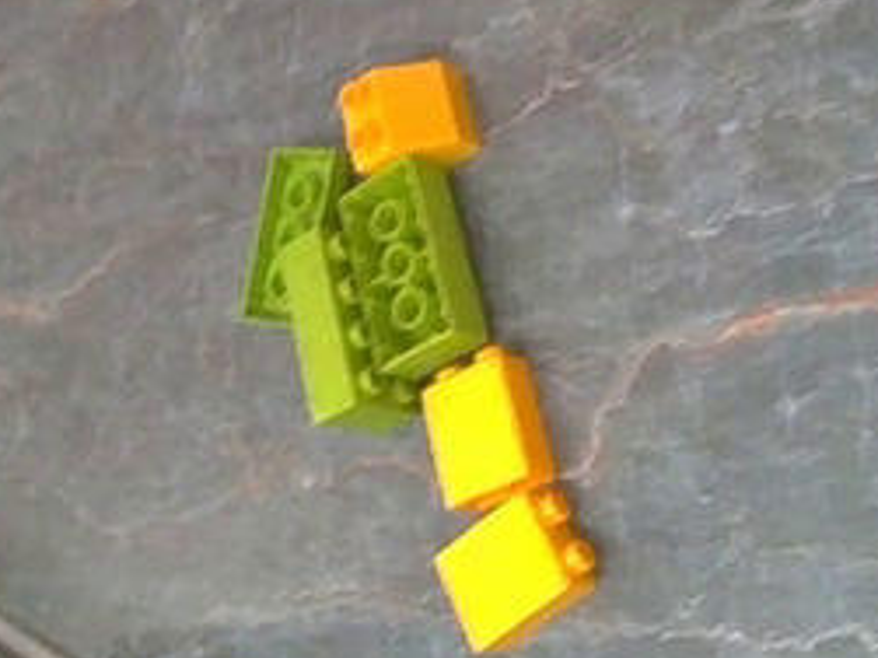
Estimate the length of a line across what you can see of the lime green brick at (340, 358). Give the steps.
True size ≈ 6.7 cm
Endpoints: (287, 247), (373, 427)
Apparent size = √((373 - 287)² + (427 - 247)²) = 199 px
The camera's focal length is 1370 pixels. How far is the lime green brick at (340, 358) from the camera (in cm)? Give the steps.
Distance from the camera = focal length × true size / apparent size = 1370 × 6.7 / 199 = 46.1 cm
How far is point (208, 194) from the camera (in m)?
0.543
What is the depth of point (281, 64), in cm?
52.9
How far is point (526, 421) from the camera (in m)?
0.405
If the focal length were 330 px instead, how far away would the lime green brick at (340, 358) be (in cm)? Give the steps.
Distance from the camera = focal length × true size / apparent size = 330 × 6.7 / 199 = 11.1 cm
